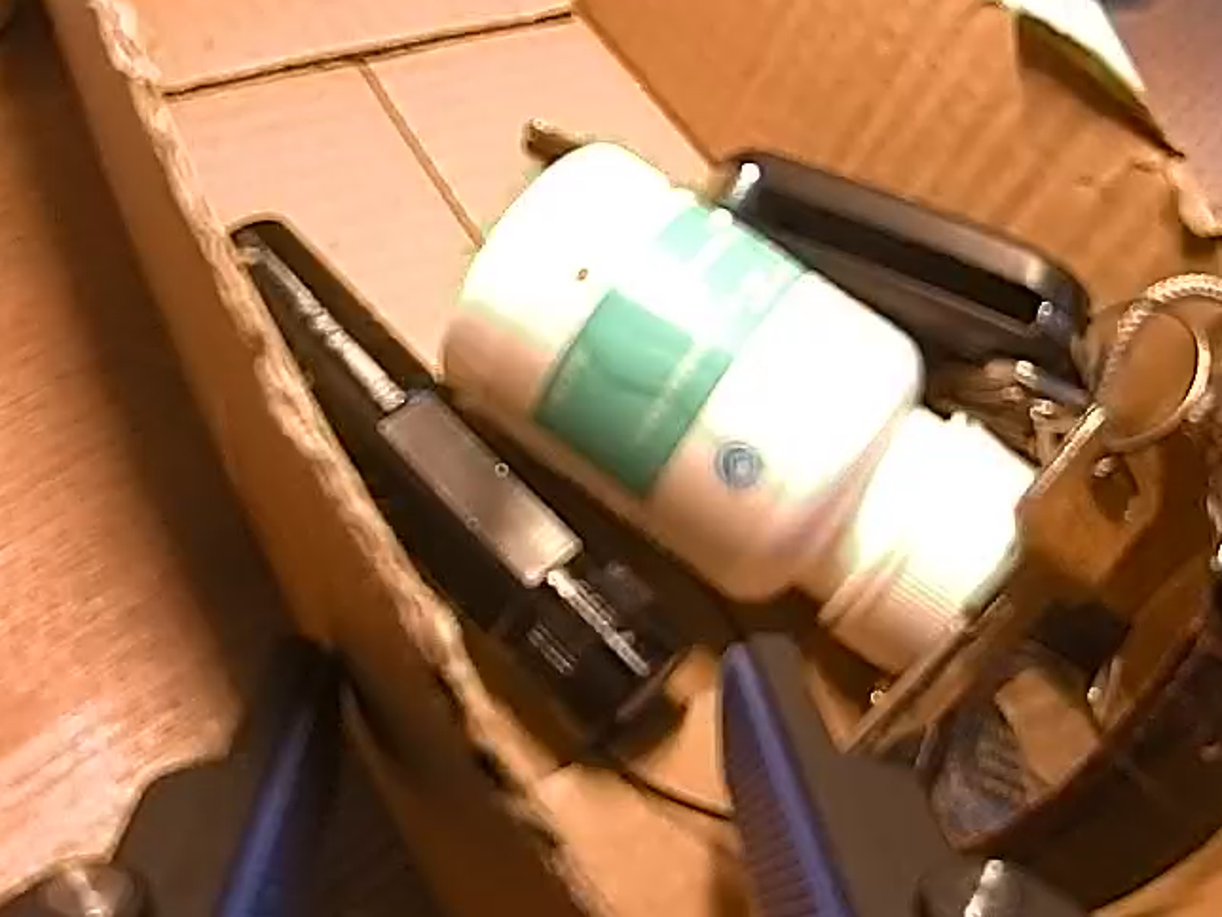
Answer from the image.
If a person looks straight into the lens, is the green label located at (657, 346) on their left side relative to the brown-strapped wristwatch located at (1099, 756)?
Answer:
No.
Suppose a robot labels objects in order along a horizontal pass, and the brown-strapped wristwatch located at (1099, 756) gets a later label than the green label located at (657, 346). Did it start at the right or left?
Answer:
Left.
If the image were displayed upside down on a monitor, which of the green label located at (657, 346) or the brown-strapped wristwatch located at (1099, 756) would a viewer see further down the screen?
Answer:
The green label.
